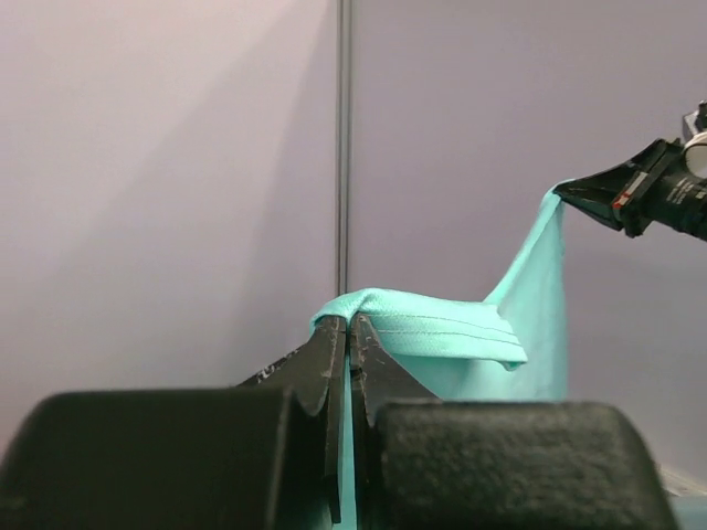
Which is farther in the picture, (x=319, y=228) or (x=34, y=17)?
(x=319, y=228)

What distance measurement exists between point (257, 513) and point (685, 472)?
1.083 metres

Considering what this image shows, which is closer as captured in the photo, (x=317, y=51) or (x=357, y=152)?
(x=317, y=51)

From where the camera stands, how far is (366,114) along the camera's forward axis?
3.373ft

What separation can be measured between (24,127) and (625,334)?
102.3 cm

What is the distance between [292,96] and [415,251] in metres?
0.451

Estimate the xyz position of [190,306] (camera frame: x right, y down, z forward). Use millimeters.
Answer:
(-331, 75, 863)

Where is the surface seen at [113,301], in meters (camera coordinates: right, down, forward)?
(-0.414, 0.056, 0.731)

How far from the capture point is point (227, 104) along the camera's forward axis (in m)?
0.788

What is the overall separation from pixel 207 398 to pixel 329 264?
115.3cm

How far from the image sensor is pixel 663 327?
75.9cm

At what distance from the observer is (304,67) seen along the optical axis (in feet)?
2.991

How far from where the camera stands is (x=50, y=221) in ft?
2.033

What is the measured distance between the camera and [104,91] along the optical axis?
0.622 meters

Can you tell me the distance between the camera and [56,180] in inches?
24.02

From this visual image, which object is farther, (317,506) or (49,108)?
(49,108)

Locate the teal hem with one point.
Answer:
(425,331)

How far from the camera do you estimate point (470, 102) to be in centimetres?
86.4
